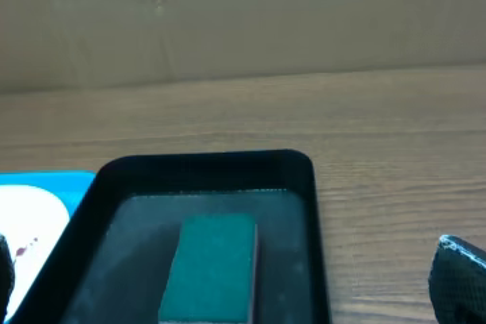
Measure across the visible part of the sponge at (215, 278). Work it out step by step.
True size ≈ 5.6 cm
Edges: (169, 275), (254, 281)
Size in pixels = √((254 - 169)² + (281 - 275)²) = 85 px
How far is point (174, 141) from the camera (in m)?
0.503
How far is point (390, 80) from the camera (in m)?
0.574
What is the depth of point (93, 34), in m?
0.627
